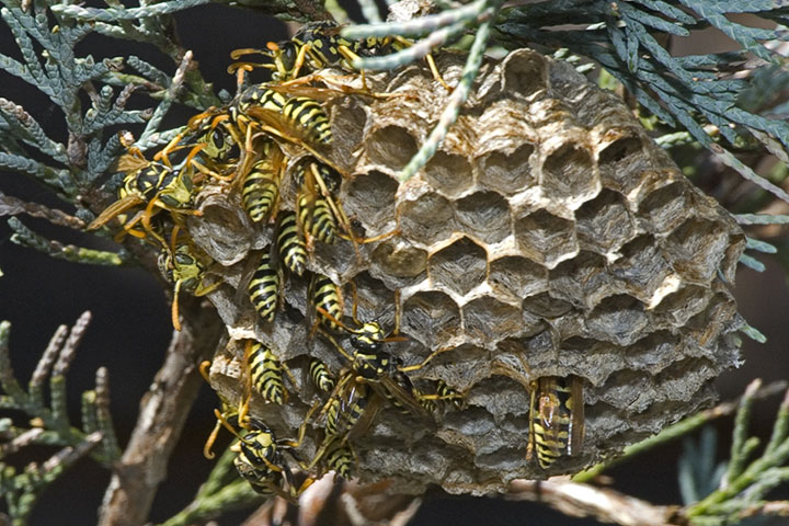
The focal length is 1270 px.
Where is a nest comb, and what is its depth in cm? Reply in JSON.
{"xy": [504, 270], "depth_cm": 11.4}
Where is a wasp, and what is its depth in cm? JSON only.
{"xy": [324, 52], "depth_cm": 12.0}
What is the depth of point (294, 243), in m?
0.110
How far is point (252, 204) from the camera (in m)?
0.109
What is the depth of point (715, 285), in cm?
11.8
